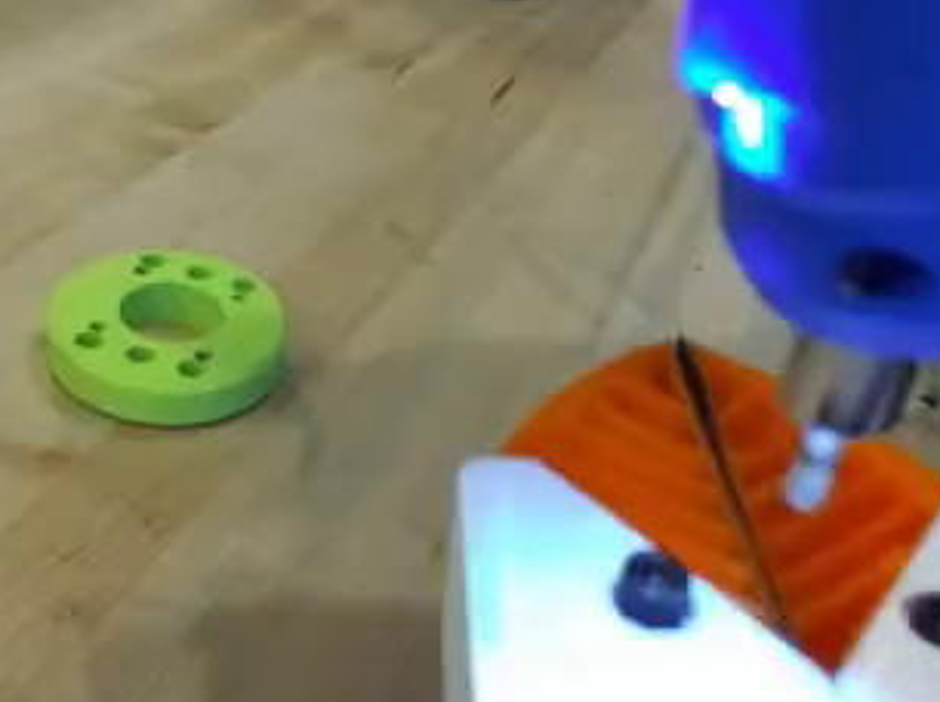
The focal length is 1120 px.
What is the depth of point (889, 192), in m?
0.10
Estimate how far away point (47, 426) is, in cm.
38.6
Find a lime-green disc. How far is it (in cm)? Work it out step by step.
Pixel: (164, 318)
Opposite edges: (47, 337), (285, 337)
Size in pixels = 285 - 47 = 238 px
Real size ~ 8.4 cm
Depth = focal length * real size / size in pixels = 1120 * 8.4 / 238 = 39.5 cm
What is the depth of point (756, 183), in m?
0.11
